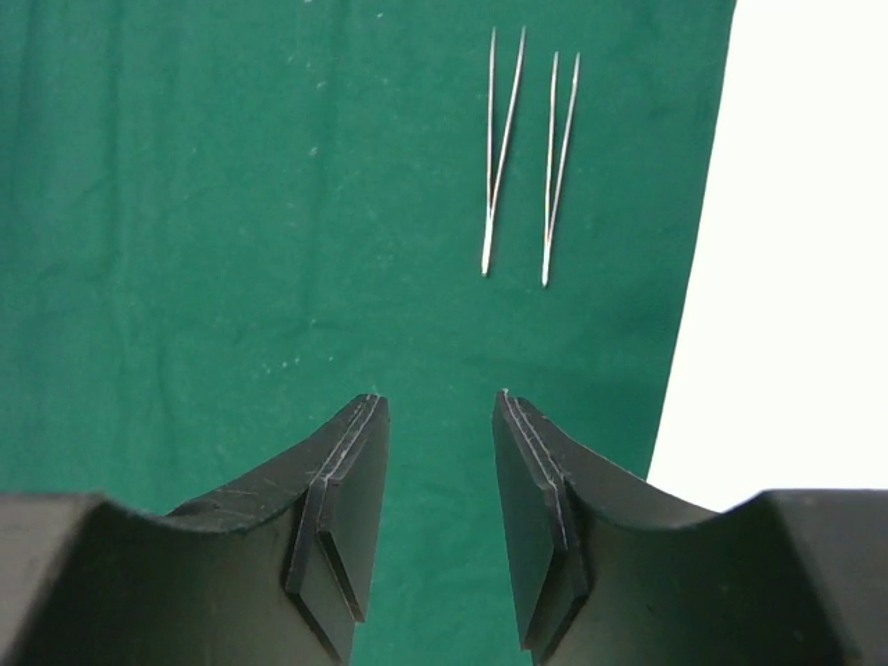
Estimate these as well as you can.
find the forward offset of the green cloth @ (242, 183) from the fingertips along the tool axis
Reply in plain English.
19.5 centimeters ahead.

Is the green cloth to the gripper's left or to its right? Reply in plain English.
Should be left.

